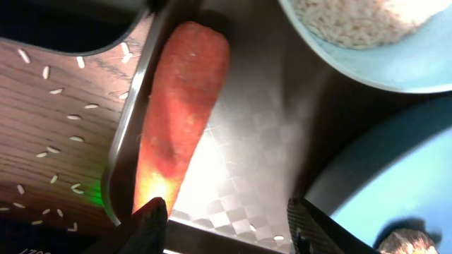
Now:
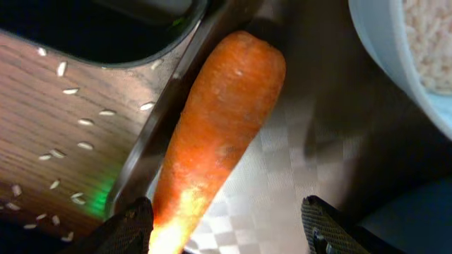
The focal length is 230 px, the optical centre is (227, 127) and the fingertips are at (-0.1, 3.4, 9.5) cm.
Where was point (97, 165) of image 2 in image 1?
[89, 156]
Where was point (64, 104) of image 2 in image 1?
[52, 104]
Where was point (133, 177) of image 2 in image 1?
[121, 159]
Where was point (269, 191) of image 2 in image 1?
[242, 156]
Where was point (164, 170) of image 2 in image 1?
[144, 144]
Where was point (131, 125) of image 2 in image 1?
[113, 114]
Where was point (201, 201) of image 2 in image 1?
[179, 166]
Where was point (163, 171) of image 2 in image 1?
[143, 146]
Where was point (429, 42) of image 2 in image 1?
[336, 8]
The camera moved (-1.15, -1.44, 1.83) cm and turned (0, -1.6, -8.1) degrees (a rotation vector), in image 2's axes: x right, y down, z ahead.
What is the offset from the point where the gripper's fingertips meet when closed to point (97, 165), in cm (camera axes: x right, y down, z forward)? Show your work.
Same point in image 1: (89, 156)
Lens distortion: small
Corrected for the turn = (89, 156) rotated by (0, 1.6, 8.1) degrees = (95, 137)
Shift in y = 137 - 165 = -28 px
Pixels from centre = 137 - 127 = 10 px
Depth = (focal length * move down - pixels from centre * move ahead) / shift = (230 * (-1.44) - 10 * 1.83) / (-28) = (-331.2 - 18.3) / (-28) = -349.5 / (-28) = 12.5 cm
Right of the camera = (x - centre x) * depth / focal length = (97 - 227) * 12.5 / 230 = -7.1 cm
Down from the camera = (y - centre y) * depth / focal length = (165 - 127) * 12.5 / 230 = 2.1 cm
From the fingertips = (right, down, depth) - fingertips = (-7.1, 2.1, 12.5) - (-0.1, 3.4, 9.5) = (-7.0, -1.3, 3.0) cm
If I closed now, would that point be between the fingertips? no
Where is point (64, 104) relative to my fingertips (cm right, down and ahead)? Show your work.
Same point in image 1: (52, 104)
Lens distortion: small
Corrected for the turn = (52, 104) rotated by (0, 1.6, 8.1) degrees = (67, 81)
Shift in y = 81 - 104 = -23 px
Pixels from centre = 81 - 127 = -46 px
Depth = (focal length * move down - pixels from centre * move ahead) / shift = (230 * (-1.44) - (-46) * 1.83) / (-23) = (-331.2 - (-84.18)) / (-23) = -247.02 / (-23) = 10.7 cm
Right of the camera = (x - centre x) * depth / focal length = (64 - 227) * 10.7 / 230 = -7.6 cm
Down from the camera = (y - centre y) * depth / focal length = (104 - 127) * 10.7 / 230 = -1.1 cm
From the fingertips = (right, down, depth) - fingertips = (-7.6, -1.1, 10.7) - (-0.1, 3.4, 9.5) = (-7.5, -4.5, 1.2) cm
If I closed now, would that point be between the fingertips? no
